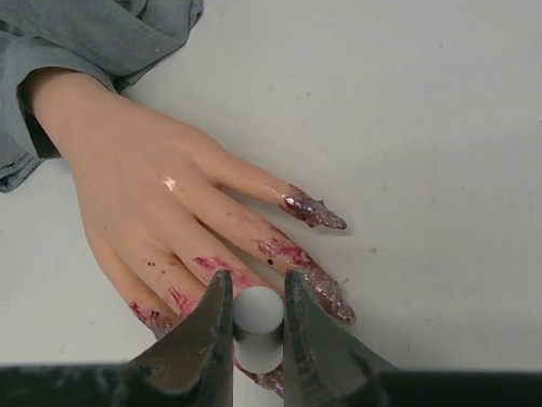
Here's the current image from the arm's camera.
Relative to the camera, the surface at column 383, row 51 sits at a depth of 232 mm.
Depth-wise, the surface at column 286, row 227 exceeds the surface at column 397, row 330 by 39 mm.
The range from the camera to the surface at column 479, row 138 is 190 mm.
From the viewpoint of this photo, the surface at column 154, row 138 is 216 mm away.
In the depth comparison of the surface at column 348, row 291 and the surface at column 173, row 373, the closer one is the surface at column 173, row 373.
